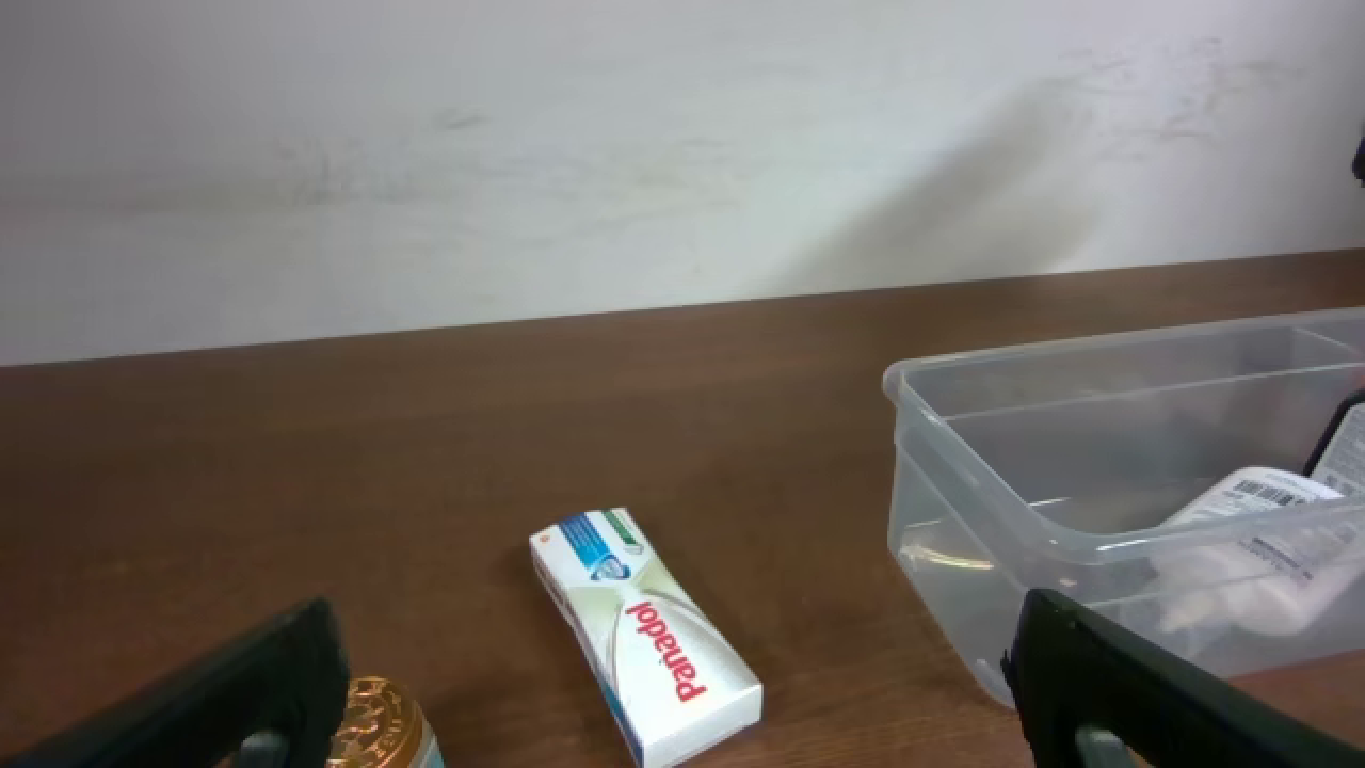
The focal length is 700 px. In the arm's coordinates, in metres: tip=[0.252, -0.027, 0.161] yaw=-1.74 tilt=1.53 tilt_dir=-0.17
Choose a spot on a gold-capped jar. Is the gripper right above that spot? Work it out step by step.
Gold-capped jar: at (387, 739)
Going straight down, the gripper lands: below the picture
Error right in the picture ≈ -0.091 m
Error up in the picture ≈ 0.065 m
Picture right, in the arm's axes = (cos(yaw), sin(yaw)) = (cos(-1.74), sin(-1.74)) = (-0.168, -0.986)
Picture up, in the arm's axes = (-sin(yaw), cos(yaw)) = (0.986, -0.168)
Move = error right × picture right + error up × picture up = -0.091 × (-0.168, -0.986) + 0.065 × (0.986, -0.168) = (0.079, 0.079) m
New position = tip + move = (0.252, -0.027) + (0.079, 0.079) = (0.331, 0.052) m
Length of the move = √(0.079² + 0.079²) = 0.112 m
Lined up (within 0.02 m)? 0.112 ≥ 0.02, so no
